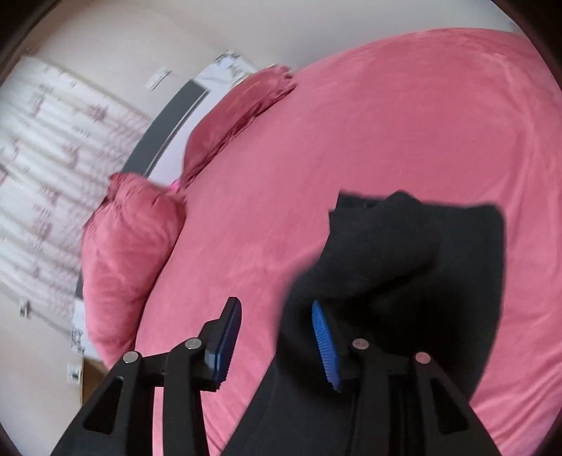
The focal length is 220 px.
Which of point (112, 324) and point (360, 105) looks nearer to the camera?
point (360, 105)

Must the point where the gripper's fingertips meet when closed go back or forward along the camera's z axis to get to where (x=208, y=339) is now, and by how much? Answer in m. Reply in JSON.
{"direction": "back", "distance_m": 0.048}

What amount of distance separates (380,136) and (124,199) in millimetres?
1023

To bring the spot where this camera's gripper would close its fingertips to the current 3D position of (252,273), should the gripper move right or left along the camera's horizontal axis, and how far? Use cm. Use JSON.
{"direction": "left", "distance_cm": 4.6}

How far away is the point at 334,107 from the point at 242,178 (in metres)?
0.319

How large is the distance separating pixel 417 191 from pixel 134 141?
68.29 inches

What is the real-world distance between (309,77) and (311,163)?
55.2 cm

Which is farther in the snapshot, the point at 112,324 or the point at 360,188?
the point at 112,324

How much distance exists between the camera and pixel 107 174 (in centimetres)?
115.3

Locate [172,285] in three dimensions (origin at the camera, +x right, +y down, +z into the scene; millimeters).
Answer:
(-339, 137, 635)

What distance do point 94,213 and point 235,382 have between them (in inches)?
55.23

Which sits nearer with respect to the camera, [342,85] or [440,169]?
[440,169]

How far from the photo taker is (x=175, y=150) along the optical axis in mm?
1379

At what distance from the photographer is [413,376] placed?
2.21 inches

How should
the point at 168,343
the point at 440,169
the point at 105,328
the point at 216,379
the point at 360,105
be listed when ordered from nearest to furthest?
the point at 216,379 → the point at 440,169 → the point at 360,105 → the point at 168,343 → the point at 105,328

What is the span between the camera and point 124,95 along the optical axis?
107.0 centimetres

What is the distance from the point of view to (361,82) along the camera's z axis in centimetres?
40.5

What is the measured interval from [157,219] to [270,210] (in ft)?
1.826

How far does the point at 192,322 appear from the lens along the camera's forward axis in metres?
0.462

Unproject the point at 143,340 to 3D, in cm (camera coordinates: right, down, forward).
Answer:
(-52.4, 38.4, 66.5)

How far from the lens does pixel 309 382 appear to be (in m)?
0.132

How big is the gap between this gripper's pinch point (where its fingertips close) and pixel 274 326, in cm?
18.9

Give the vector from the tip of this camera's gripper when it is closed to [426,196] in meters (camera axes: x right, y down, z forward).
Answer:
(0.183, -0.094, 0.087)

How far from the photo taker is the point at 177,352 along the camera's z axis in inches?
2.75

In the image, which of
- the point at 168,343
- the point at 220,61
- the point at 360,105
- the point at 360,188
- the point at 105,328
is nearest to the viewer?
the point at 360,188

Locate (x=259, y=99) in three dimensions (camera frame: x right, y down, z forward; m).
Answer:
(-0.074, -0.580, 0.733)

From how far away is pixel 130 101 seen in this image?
1.121 meters
